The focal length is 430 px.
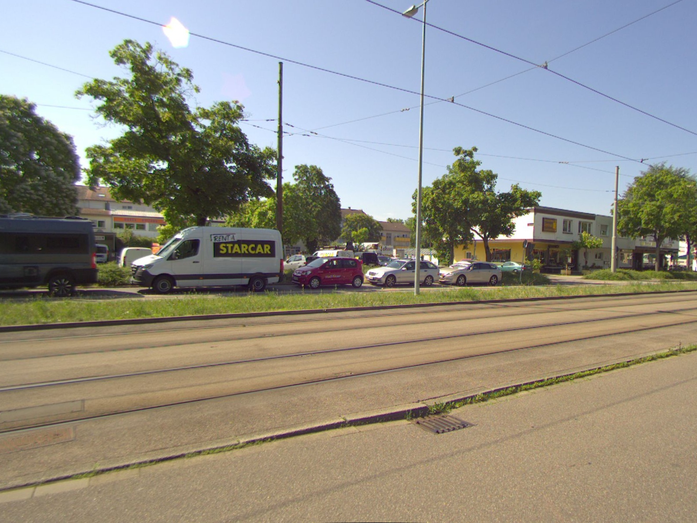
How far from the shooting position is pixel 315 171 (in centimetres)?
5892

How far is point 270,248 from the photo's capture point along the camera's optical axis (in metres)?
19.0

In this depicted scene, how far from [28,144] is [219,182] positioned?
1136 inches

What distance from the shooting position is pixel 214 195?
2162 centimetres

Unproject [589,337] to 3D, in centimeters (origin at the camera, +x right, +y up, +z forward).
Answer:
(470, -142, 804)

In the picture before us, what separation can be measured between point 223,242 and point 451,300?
959 centimetres

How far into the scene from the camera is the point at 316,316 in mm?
10105

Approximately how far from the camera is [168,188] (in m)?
19.6

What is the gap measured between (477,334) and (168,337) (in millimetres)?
5645

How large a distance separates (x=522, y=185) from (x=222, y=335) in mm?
28801

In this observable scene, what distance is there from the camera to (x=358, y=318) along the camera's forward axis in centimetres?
993

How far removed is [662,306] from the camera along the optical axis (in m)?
13.6

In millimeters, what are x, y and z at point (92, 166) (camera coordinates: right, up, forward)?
(-11558, 4125, 20305)

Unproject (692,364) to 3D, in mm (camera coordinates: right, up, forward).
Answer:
(5223, -1497, 6171)

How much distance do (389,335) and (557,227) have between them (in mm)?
44837

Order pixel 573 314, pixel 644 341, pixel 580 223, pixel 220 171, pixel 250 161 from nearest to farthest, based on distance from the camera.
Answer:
pixel 644 341 < pixel 573 314 < pixel 220 171 < pixel 250 161 < pixel 580 223

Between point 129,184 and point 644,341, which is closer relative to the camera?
point 644,341

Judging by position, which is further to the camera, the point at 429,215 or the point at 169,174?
the point at 429,215

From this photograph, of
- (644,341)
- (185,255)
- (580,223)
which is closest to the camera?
(644,341)

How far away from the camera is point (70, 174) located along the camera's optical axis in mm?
41735

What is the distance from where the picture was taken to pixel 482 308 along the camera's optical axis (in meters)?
12.1

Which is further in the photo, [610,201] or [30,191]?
[610,201]

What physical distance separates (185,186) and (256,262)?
15.3ft
